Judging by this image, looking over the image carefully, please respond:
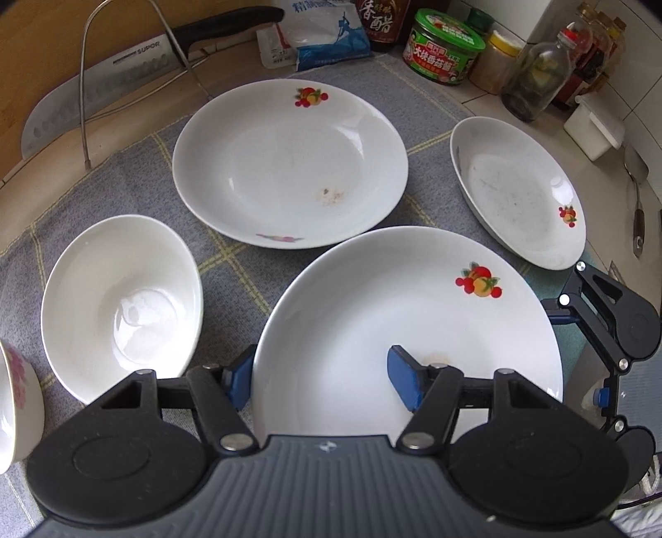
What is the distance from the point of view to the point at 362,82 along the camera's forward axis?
0.310m

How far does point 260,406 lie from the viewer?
0.397 ft

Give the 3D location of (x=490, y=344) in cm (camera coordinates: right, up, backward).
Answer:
(9.7, -3.9, -16.2)

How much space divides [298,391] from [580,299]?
18.2cm

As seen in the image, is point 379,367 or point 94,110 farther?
point 94,110

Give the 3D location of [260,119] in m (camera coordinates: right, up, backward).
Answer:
(-0.061, 0.145, -0.252)

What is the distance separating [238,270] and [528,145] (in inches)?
13.35

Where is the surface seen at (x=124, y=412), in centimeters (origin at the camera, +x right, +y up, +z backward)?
(-5.3, -3.5, -6.2)

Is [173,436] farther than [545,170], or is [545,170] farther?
[545,170]

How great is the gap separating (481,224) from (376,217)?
4.72 inches

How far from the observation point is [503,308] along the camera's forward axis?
160mm

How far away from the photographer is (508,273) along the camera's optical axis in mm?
158

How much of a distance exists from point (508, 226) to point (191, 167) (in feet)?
0.924

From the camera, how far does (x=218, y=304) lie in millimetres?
198

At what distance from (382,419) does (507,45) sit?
479 mm

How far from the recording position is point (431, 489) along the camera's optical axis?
0.148 ft

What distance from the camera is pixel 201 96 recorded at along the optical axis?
0.270 metres

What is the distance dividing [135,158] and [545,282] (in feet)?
1.348

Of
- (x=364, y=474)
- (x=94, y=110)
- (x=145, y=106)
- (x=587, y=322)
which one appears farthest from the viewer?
(x=145, y=106)

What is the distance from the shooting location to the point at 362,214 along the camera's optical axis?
0.714 feet

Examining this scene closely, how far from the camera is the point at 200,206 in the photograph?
0.193m

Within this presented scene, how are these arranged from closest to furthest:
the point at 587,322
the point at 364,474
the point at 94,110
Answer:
the point at 364,474 < the point at 587,322 < the point at 94,110

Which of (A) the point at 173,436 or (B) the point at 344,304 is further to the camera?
(B) the point at 344,304
